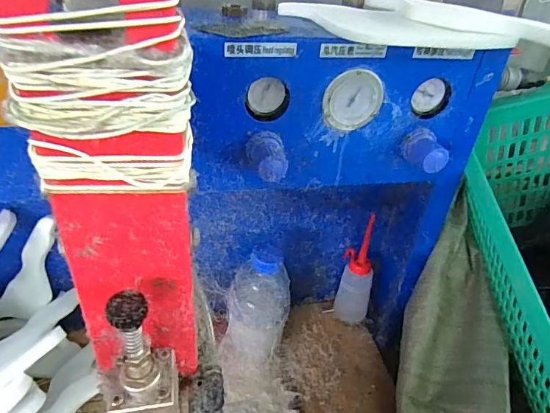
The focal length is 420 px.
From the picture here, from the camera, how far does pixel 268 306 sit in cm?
54.1

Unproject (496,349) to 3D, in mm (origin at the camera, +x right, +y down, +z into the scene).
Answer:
(239, 155, 458)

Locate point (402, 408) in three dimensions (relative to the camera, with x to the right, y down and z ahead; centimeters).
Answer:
(14.1, 22.3, 46.6)

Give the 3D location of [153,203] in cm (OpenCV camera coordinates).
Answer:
(-5.5, -0.1, 18.5)

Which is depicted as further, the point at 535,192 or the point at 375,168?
the point at 535,192

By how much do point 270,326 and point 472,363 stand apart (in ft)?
0.782

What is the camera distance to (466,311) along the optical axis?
0.519 meters

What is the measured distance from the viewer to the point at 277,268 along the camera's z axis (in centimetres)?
52.6

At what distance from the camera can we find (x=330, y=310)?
0.684 meters

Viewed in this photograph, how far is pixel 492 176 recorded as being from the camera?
1.951 feet

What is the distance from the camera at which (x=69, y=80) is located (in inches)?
5.74

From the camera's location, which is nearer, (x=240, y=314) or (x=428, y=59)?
(x=428, y=59)

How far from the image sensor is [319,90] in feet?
1.245

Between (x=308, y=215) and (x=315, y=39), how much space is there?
0.292 meters

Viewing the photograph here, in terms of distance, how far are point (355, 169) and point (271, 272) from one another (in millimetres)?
174

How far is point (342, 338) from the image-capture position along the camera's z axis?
2.110 ft

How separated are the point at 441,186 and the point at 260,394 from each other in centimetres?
35.4

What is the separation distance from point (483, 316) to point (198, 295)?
36.6cm

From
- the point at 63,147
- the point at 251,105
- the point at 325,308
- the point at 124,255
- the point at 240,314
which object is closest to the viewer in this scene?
the point at 63,147

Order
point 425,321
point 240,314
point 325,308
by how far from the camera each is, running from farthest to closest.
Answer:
point 325,308 > point 240,314 > point 425,321

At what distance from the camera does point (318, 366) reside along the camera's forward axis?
1.970 feet

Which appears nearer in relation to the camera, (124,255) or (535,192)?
(124,255)

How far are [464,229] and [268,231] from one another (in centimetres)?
26.1
